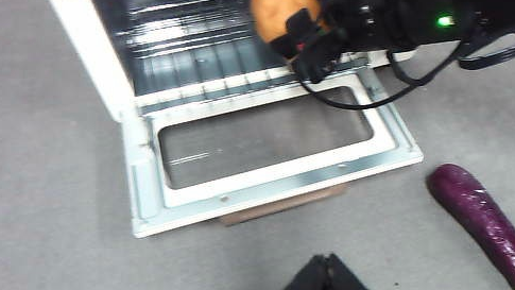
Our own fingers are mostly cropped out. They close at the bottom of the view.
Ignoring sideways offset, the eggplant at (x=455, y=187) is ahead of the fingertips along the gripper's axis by 34.4 cm.
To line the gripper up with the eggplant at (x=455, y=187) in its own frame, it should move 13.0 cm right and 11.3 cm down.
